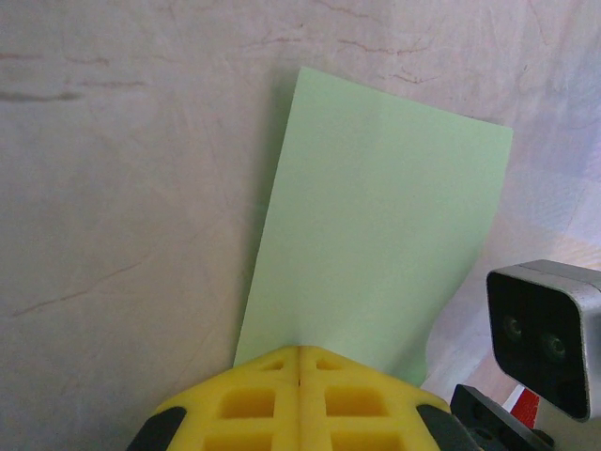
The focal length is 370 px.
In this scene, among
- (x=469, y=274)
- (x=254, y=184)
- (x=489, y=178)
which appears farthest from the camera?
(x=469, y=274)

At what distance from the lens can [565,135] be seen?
6.97 inches

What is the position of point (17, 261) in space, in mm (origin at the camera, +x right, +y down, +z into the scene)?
(-36, 4, 47)

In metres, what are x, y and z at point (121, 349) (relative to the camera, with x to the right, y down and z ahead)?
(-0.029, 0.021, 0.061)

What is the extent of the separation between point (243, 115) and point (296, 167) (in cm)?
1.5

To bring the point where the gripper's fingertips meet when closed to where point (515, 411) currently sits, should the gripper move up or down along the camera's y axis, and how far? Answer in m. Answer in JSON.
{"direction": "down", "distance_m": 0.139}

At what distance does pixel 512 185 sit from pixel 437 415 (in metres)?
0.124

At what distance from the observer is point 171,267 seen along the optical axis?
0.062m

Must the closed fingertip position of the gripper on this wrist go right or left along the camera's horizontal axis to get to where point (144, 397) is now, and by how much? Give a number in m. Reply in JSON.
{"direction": "left", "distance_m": 0.029}

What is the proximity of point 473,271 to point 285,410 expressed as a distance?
0.125 metres

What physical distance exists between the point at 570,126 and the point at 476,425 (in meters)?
0.145

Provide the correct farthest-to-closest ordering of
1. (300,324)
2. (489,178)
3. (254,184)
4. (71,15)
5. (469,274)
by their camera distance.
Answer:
1. (469,274)
2. (489,178)
3. (300,324)
4. (254,184)
5. (71,15)

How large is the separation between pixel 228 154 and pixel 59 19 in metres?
0.028

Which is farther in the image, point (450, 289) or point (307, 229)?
point (450, 289)

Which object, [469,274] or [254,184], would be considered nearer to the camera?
[254,184]

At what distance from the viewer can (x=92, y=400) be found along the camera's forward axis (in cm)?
6.1

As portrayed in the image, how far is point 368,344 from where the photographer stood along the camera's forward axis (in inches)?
4.50

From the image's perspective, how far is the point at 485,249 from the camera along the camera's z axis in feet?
0.519

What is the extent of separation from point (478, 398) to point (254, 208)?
0.143 metres

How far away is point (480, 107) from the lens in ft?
0.366

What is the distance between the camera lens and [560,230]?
239 millimetres

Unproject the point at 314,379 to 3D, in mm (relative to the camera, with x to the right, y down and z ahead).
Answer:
(4, 30, 72)

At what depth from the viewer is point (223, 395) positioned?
0.227 ft

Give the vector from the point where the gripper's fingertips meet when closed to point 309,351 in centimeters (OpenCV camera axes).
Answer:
(0.2, -0.6, -0.8)

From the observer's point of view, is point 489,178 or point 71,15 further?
point 489,178

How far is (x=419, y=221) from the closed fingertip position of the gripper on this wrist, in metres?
0.053

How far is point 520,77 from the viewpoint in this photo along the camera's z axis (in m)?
0.122
